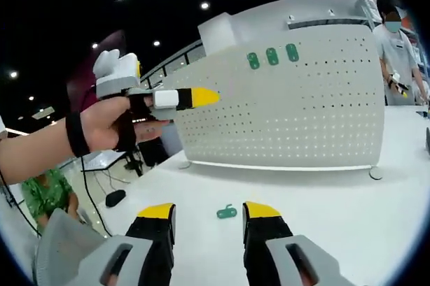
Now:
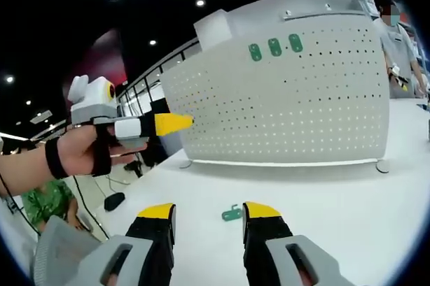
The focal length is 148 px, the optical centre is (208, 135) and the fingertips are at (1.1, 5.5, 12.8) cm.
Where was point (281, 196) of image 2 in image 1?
[277, 198]
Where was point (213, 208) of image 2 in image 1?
[210, 207]
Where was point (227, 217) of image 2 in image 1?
[221, 215]
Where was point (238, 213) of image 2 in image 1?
[232, 212]
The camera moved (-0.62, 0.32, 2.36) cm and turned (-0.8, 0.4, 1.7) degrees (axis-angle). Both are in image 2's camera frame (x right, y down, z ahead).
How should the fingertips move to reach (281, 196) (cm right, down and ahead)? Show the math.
In image 1: (277, 198)
Lens distortion: too large to triangulate
Estimated depth ≈ 28.1 cm
Right of the camera ≈ 16.2 cm
Down from the camera ≈ 13.6 cm
Offset = (right, down, depth) − fingertips = (16.2, 13.6, 28.1) − (1.1, 5.5, 12.8) = (15.1, 8.1, 15.3) cm
Between the fingers? no
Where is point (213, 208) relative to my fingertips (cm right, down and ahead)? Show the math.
In image 1: (210, 207)
Lens distortion: small
Without the rotation = (210, 207) rotated by (0.8, -0.4, -1.7) degrees = (211, 204)
Disparity in y = 204 − 208 = -4 px, too small to triangulate
Estimated depth ≈ 31.9 cm
Right of the camera ≈ 1.0 cm
Down from the camera ≈ 17.2 cm
Offset = (right, down, depth) − fingertips = (1.0, 17.2, 31.9) − (1.1, 5.5, 12.8) = (-0.1, 11.7, 19.1) cm
Between the fingers? no
